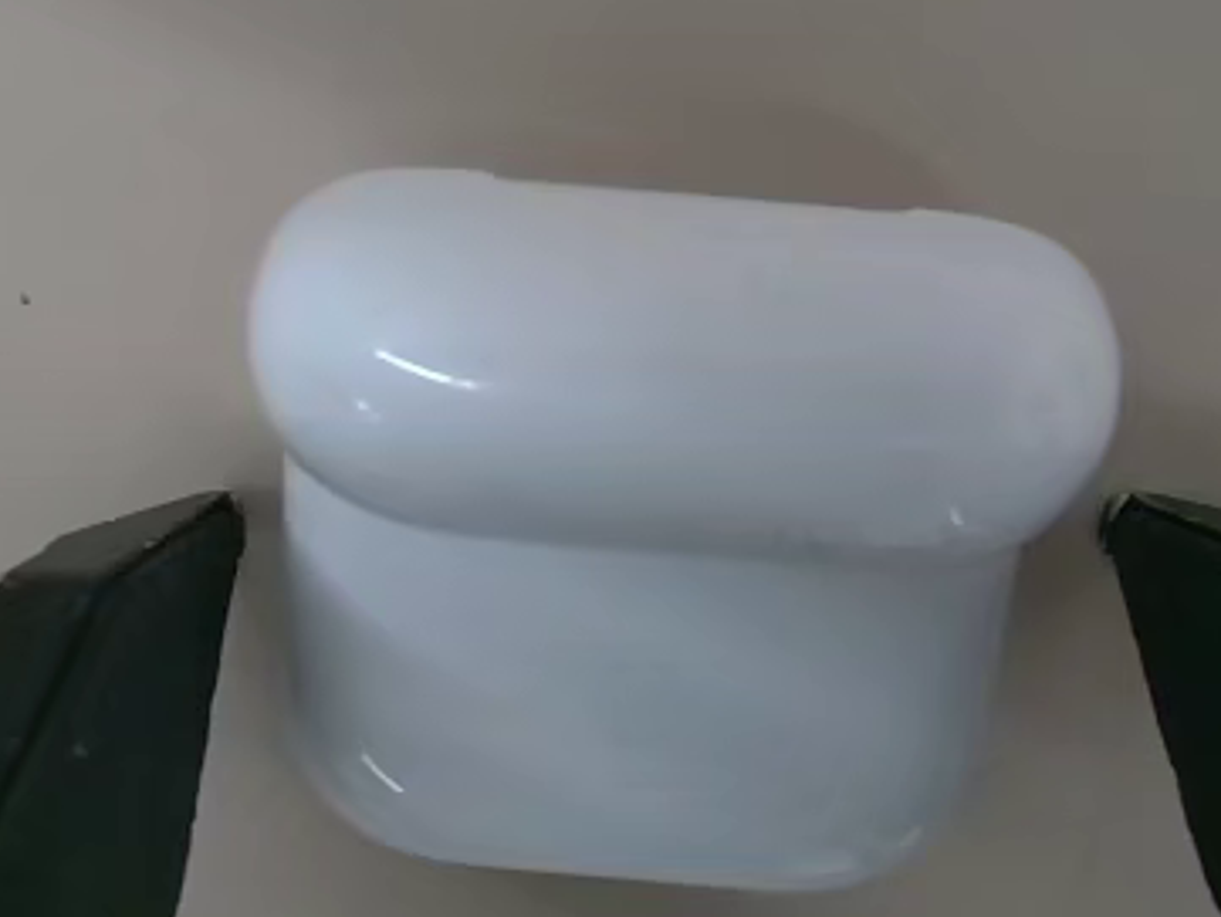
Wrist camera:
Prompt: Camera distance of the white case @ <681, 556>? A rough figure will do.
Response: It's 9 centimeters away.

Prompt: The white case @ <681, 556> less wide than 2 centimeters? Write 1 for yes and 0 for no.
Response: 0

